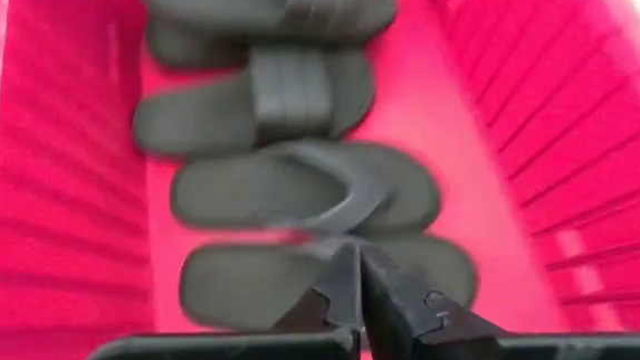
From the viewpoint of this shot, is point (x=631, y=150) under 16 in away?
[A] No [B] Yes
[B] Yes

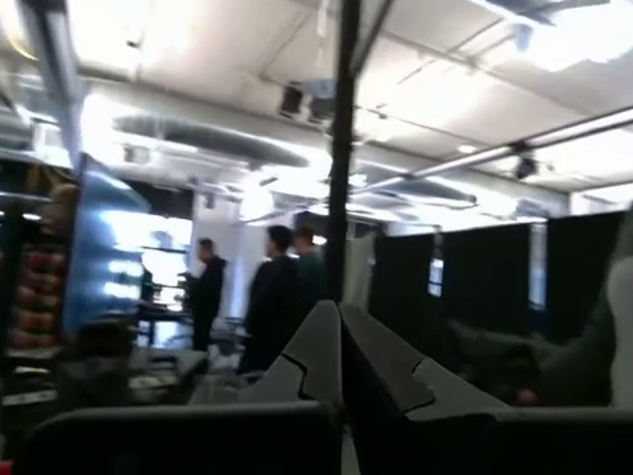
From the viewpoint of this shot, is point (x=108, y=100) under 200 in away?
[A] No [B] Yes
[B] Yes

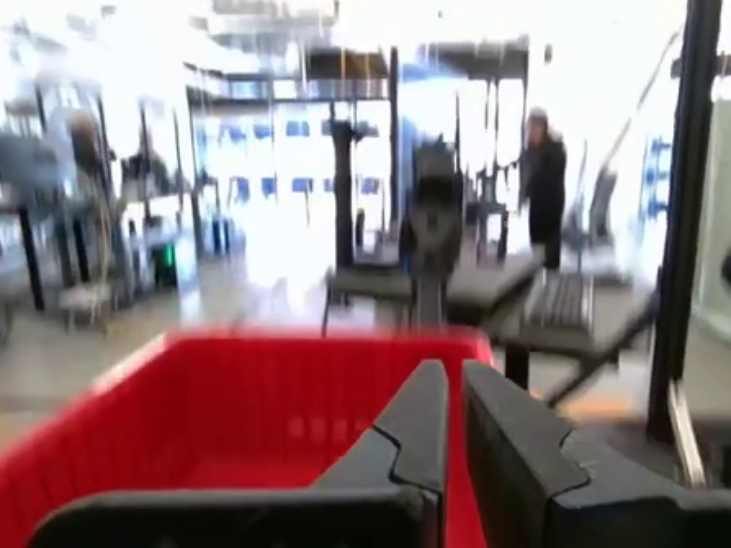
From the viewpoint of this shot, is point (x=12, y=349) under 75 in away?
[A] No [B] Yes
[A] No

